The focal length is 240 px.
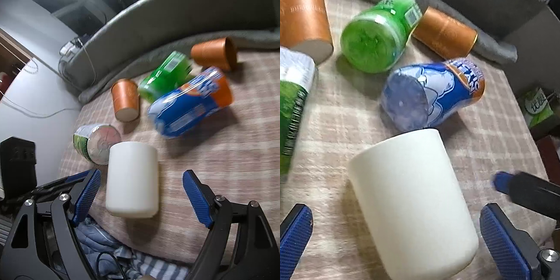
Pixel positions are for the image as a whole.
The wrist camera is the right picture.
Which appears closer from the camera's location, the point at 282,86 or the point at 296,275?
the point at 282,86

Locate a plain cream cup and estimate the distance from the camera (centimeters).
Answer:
[412,206], 13.7 centimeters

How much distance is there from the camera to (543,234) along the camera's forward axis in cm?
34.6

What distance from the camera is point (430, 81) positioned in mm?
208

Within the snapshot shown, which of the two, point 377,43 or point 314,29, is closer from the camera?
point 314,29

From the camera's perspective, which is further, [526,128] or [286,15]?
[526,128]

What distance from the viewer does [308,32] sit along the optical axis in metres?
0.166

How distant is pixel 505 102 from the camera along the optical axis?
1.478 feet

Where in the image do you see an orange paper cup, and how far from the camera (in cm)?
[295, 12], 16.2 cm

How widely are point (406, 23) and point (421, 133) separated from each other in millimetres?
164

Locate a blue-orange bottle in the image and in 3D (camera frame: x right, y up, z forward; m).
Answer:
[431,99], at (0.011, 0.035, 0.209)

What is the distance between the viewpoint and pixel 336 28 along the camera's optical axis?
0.262 m

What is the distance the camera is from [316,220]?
15.6 centimetres

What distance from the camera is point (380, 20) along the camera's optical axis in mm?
209

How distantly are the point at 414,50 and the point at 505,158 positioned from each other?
0.209m

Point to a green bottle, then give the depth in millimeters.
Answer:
[376,40], 220 millimeters

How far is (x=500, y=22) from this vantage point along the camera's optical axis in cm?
47.4

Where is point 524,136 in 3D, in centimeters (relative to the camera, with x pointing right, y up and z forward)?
(20.0, 0.7, 43.4)

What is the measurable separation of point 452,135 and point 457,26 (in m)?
0.162

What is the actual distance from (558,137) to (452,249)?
907 mm

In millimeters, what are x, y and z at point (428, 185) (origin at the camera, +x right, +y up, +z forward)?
(5, -27, 142)
